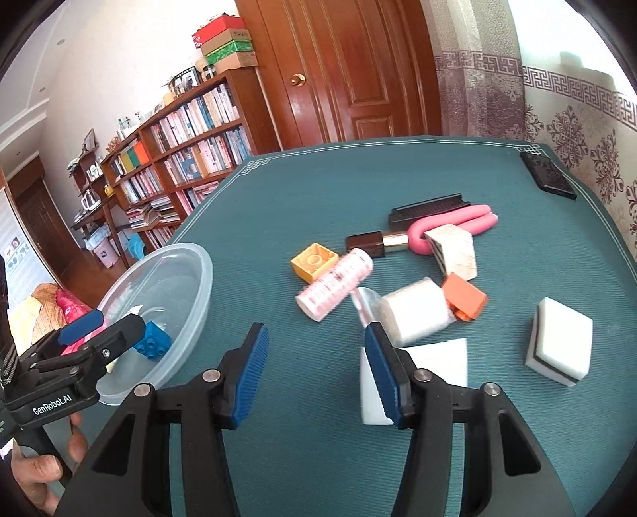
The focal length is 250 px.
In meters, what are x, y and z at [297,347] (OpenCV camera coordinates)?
(-0.013, 0.065, 0.187)

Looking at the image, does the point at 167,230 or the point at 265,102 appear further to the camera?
the point at 167,230

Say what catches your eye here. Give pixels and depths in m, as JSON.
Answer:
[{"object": "pink patterned cylinder", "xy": [335, 288], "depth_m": 0.194}, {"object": "orange block", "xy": [466, 296], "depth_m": 0.143}, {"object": "white roll", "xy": [418, 310], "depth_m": 0.144}, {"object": "black comb", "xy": [428, 209], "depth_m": 0.242}, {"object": "yellow brick", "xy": [313, 261], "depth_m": 0.229}, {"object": "white wedge-shaped sponge", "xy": [434, 362], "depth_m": 0.112}]

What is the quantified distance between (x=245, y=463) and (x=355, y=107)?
48.97 inches

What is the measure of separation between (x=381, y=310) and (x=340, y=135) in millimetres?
1157

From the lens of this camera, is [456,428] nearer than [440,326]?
Yes

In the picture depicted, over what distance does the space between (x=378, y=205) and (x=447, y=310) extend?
0.614ft

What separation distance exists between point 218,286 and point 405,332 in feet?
0.683

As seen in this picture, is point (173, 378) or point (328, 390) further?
point (173, 378)

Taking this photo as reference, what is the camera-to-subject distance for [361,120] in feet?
3.294

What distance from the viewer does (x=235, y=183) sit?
1.659 ft

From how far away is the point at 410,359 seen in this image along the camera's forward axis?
87 millimetres

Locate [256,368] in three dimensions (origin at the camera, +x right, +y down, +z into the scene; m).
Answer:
(-0.024, 0.044, 0.096)

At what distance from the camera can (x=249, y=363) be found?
0.087 meters

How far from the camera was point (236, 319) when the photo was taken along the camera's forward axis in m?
0.224

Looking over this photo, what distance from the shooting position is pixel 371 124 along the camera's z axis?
1.007 m

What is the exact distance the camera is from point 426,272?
0.204 m

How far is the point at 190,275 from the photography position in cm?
28.3
